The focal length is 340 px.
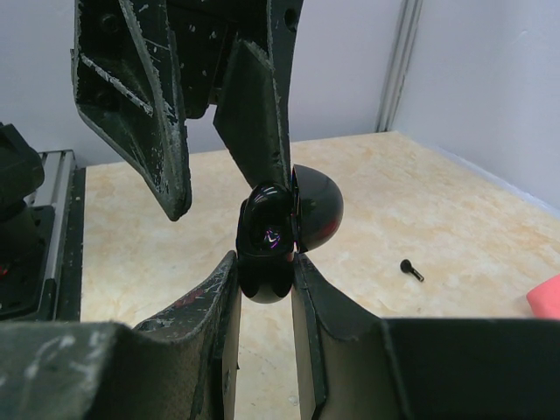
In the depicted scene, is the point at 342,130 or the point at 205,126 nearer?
the point at 205,126

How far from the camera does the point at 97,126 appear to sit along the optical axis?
141 millimetres

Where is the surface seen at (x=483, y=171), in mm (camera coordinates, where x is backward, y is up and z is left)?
(-686, 84, -411)

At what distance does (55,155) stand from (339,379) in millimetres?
726

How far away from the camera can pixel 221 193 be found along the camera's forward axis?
0.56 metres

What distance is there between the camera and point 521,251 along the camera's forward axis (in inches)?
18.87

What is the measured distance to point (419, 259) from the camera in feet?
1.48

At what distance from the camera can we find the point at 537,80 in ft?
1.87

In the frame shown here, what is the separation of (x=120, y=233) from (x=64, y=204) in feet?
0.40

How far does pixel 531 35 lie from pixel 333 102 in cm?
38.9

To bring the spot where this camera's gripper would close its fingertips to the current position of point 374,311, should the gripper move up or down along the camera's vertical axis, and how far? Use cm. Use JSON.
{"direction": "down", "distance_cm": 8.7}

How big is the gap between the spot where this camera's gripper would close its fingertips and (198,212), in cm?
37.9

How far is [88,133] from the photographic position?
64.8 centimetres

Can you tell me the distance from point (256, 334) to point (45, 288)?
236mm

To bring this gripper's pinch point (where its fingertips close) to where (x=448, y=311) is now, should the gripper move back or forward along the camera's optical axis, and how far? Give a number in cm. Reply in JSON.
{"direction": "forward", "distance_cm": 23.1}

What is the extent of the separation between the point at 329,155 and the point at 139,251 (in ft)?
1.41

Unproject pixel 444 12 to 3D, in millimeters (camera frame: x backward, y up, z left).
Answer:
(-700, 414, -341)

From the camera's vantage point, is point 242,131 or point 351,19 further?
point 351,19

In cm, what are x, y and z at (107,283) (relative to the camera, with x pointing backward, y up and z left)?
(-38.3, -7.9, 19.4)

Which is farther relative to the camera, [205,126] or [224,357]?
[205,126]

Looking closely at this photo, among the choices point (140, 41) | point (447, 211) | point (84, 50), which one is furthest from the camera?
point (447, 211)

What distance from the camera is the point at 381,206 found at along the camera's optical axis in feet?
1.82

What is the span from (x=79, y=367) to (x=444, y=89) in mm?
852

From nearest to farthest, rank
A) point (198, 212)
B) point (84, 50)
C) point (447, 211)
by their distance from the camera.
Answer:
1. point (84, 50)
2. point (198, 212)
3. point (447, 211)

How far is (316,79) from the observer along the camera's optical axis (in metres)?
0.77

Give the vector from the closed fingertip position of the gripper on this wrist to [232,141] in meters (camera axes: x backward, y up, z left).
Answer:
(-0.010, 0.053, 0.018)

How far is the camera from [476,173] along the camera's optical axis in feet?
2.25
